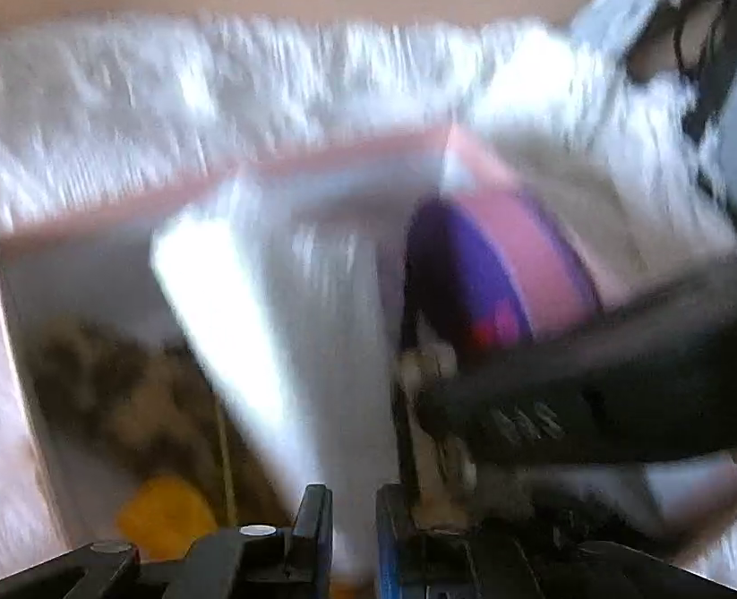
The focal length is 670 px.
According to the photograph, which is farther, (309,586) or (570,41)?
(570,41)

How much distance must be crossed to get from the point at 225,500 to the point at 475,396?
9.6 centimetres

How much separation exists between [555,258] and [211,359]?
12.1 centimetres

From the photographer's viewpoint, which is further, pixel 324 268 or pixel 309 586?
pixel 324 268

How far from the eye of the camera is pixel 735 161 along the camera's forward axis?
326 millimetres

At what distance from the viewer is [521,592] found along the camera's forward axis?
0.08 meters

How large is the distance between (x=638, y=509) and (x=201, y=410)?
158mm

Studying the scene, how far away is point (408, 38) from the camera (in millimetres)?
329

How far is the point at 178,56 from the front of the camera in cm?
27.4

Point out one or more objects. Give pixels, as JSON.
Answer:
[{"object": "tissue", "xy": [295, 357]}]

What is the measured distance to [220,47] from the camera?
0.932 feet

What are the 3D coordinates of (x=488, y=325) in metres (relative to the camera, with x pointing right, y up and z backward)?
(0.041, -0.009, -0.230)

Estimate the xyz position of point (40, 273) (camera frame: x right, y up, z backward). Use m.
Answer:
(-0.112, 0.010, -0.211)

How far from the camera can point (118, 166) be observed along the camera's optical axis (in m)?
0.25

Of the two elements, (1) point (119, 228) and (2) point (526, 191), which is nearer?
(1) point (119, 228)

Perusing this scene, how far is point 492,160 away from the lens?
10.42 inches

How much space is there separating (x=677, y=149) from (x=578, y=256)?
0.16 metres

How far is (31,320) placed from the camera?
8.47 inches
